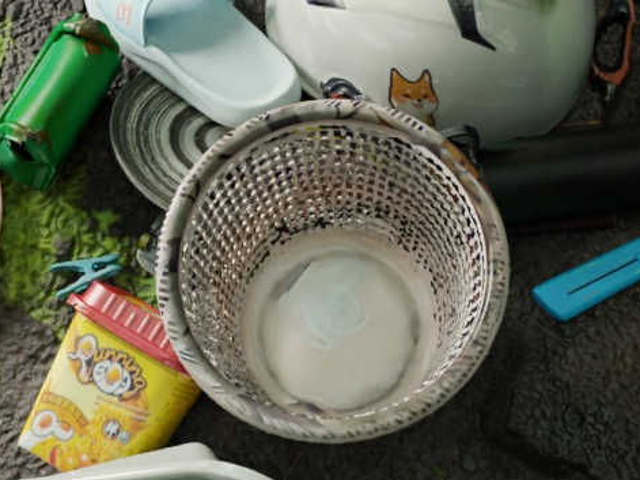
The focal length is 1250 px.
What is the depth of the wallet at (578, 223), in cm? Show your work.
Edges: (445, 131), (602, 229)
Real size ~ 15.0 cm
Apparent size = sqrt((602 - 445)**2 + (229 - 131)**2) = 185 px
Depth = focal length * real size / apparent size = 1250 * 15.0 / 185 = 101.4 cm
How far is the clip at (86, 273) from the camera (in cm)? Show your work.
Edges: (50, 271), (119, 256)
Real size ~ 5.6 cm
Apparent size = sqrt((119 - 50)**2 + (271 - 256)**2) = 71 px
Depth = focal length * real size / apparent size = 1250 * 5.6 / 71 = 98.6 cm
